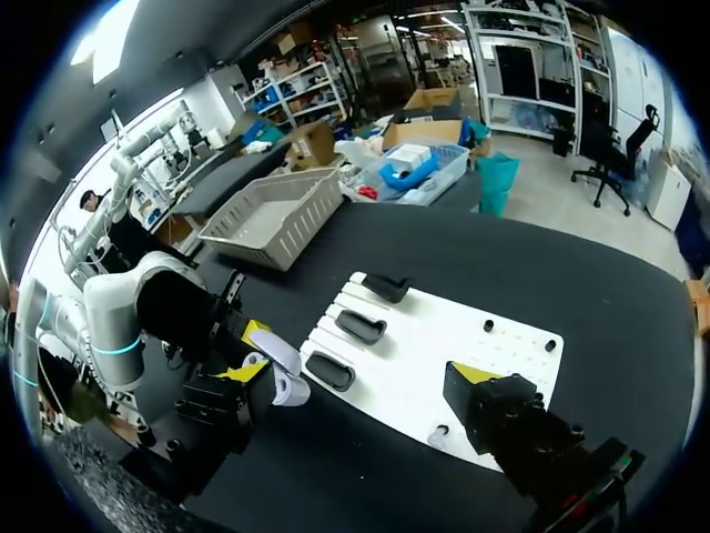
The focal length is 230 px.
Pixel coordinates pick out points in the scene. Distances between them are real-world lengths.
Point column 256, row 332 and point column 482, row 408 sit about 5.4 inches from each other.
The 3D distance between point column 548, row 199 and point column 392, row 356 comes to 74.5 inches.
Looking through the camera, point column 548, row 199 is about 50.9 inches away.
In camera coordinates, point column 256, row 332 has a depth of 5.7 inches.
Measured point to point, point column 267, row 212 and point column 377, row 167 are 14.6 inches apart.
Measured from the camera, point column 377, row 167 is 27.3 inches away.
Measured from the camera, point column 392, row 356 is 9.8 inches away.
